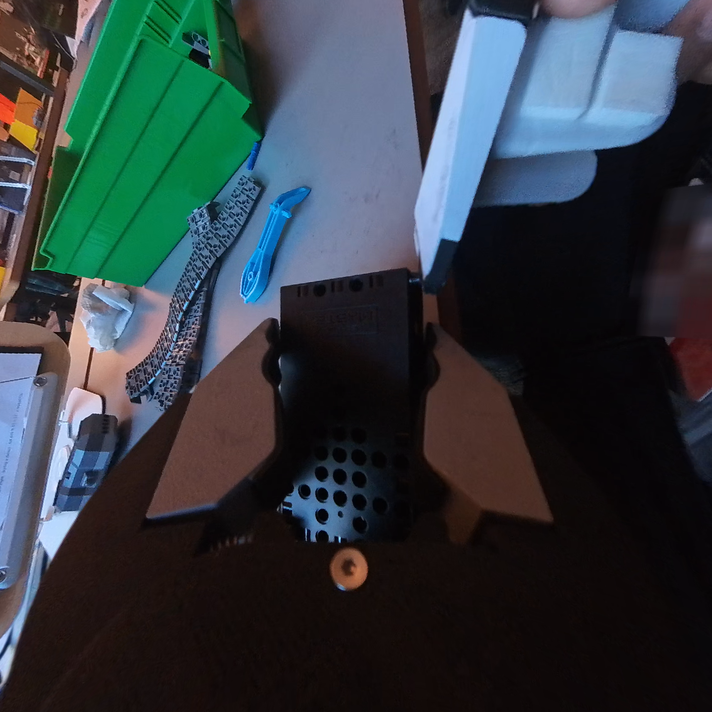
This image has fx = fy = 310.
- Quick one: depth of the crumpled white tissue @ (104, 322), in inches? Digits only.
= 16.4
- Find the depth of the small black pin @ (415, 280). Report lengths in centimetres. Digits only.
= 11.4
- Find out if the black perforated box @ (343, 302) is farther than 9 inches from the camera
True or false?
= False.
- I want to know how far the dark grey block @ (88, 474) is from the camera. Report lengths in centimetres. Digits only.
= 33.4
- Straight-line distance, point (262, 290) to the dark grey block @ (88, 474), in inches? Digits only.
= 11.6
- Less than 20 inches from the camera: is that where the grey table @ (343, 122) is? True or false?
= True.
